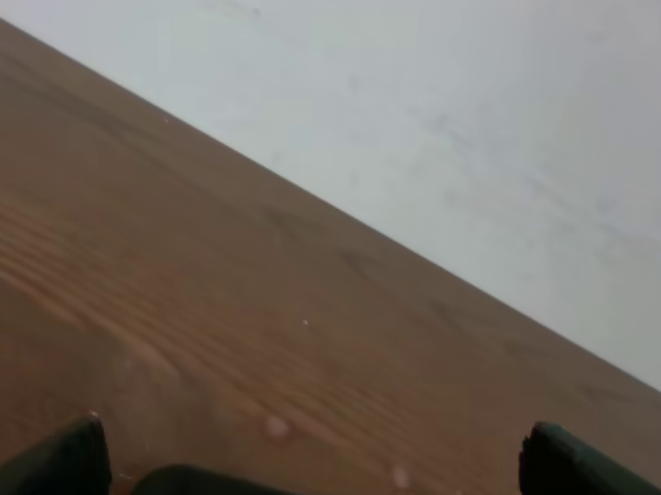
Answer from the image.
**Any idea how far the spot at pixel (650, 372) is from the spot at pixel (394, 440) (inches)? Round it. Return JSON.**
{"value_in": 21}

**Any idea how far the spot at pixel (399, 458) is from the spot at pixel (319, 369) (inches)? Round it. Return JSON.**
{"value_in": 3}

**Any idea how far the spot at pixel (598, 426) is from the spot at pixel (248, 91) (inches)? Round it. Return JSON.**
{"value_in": 20}

**Is it the spot at pixel (399, 458) or the spot at pixel (598, 426) that's farther from the camera? Return JSON.**
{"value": "spot at pixel (598, 426)"}

**I want to know how far the spot at pixel (319, 369) is from the camera. Measure in inches. Round it. Return JSON.**
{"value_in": 15}

**From this vantage point, how far off is the spot at pixel (650, 372) (inches)? Round it. Return JSON.**
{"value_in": 29}

**I'd like the distance from the camera to the spot at pixel (248, 91). Measure in inches. Round it. Return JSON.**
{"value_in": 22}

